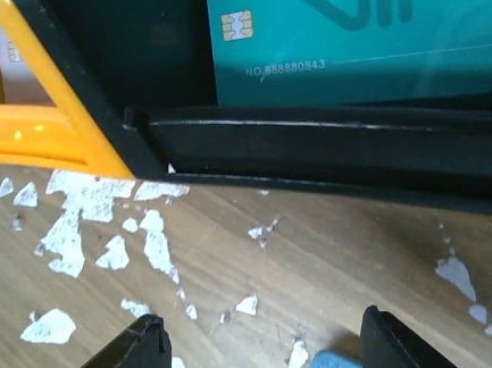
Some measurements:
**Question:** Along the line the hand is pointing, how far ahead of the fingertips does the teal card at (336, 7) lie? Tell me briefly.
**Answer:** 6.8 cm more.

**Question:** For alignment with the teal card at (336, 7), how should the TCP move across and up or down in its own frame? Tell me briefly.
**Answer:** Just 2.1 cm right and 6.1 cm up.

